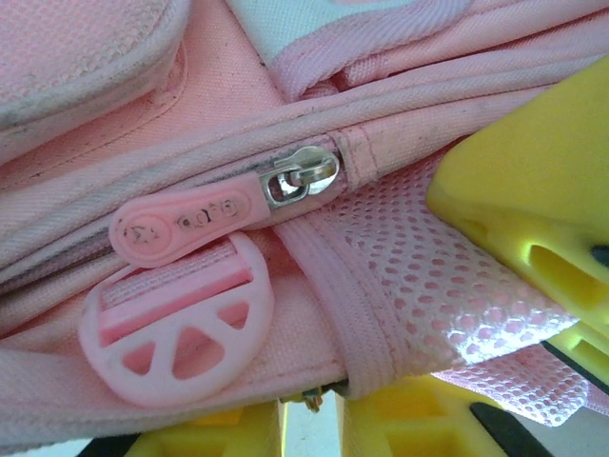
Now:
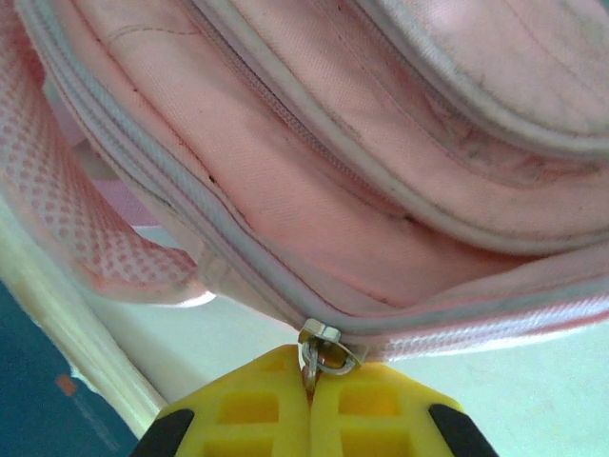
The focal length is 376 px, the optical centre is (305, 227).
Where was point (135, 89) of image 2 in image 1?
out of view
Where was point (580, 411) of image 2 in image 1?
out of view
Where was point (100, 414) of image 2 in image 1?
out of view
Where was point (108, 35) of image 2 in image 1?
out of view
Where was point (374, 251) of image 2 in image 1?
out of view
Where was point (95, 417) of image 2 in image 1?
out of view
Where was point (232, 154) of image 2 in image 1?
out of view
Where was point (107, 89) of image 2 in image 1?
out of view
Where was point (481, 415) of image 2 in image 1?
out of view
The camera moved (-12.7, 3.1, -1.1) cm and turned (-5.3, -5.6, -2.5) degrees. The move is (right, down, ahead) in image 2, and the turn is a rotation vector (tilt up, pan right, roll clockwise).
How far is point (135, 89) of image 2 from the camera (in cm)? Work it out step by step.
Match in image 1: out of view, so can't triangulate
Estimated depth ≈ 9.3 cm
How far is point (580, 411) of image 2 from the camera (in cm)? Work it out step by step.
Match in image 1: out of view, so can't triangulate
Estimated depth ≈ 15.5 cm
